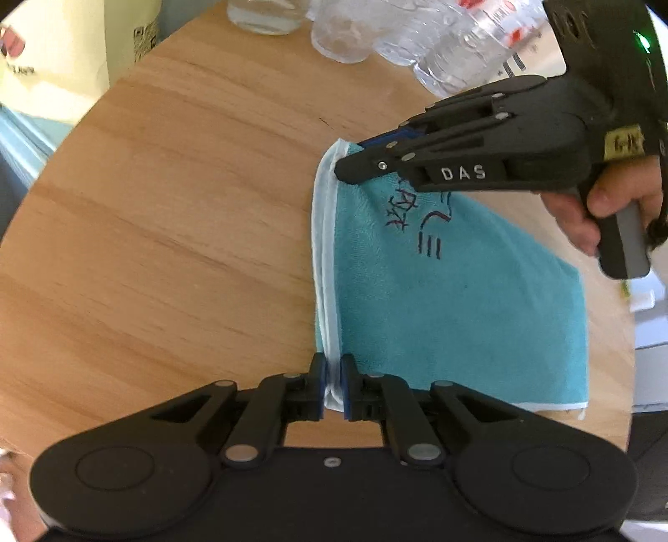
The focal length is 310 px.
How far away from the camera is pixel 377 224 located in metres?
0.202

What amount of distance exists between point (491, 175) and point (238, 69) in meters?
0.221

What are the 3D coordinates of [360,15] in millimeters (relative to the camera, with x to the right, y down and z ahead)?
(22, -237, 205)

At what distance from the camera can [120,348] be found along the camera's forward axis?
0.133 metres

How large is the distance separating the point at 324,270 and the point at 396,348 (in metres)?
0.068

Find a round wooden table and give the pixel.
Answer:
(166, 233)

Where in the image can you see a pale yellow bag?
[62,50]

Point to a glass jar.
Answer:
[261,15]

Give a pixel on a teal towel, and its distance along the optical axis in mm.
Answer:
(451, 308), 217 mm

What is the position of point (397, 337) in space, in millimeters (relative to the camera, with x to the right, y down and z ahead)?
(38, 38, 192)

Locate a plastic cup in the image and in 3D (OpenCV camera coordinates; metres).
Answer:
(342, 37), at (0.006, -0.232, 0.235)

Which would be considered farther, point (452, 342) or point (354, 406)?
point (452, 342)

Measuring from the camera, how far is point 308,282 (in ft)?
0.625

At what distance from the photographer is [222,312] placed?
164mm

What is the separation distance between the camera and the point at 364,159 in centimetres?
16.5

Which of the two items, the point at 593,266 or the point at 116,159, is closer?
the point at 116,159

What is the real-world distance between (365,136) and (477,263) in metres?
0.142

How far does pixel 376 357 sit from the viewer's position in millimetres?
183

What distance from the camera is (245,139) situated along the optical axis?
19.8 centimetres

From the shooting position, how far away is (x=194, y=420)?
2.63 inches

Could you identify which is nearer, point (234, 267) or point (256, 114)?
point (234, 267)

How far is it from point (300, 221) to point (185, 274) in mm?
81
